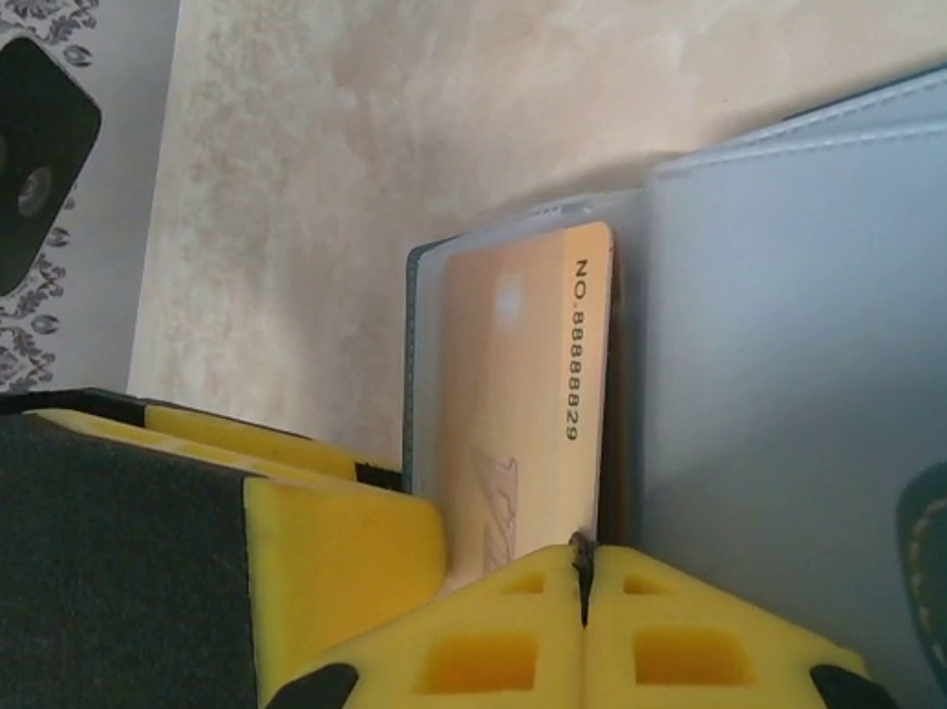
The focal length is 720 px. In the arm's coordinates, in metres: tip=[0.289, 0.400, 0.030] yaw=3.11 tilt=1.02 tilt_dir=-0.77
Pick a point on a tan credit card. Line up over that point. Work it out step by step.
Tan credit card: at (529, 302)
Spot straight below the gripper: (664, 572)
Gap right in the image: about -0.013 m
Gap up in the image: about 0.040 m
Image right, in the arm's axes = (cos(yaw), sin(yaw)) = (cos(3.11), sin(3.11)) = (-1.000, 0.032)
Image up, in the arm's axes = (-sin(yaw), cos(yaw)) = (-0.032, -1.000)
Move = gap right * image right + gap up * image up = -0.013 * (-1.000, 0.032) + 0.040 * (-0.032, -1.000) = (0.012, -0.040) m
New position = tip + move = (0.289, 0.400) + (0.012, -0.040) = (0.301, 0.360) m
Distance to move = sqrt(0.012^2 + (-0.040)^2) = 0.042 m
Already lined up (within 0.02 m)? 0.042 >= 0.02, so no
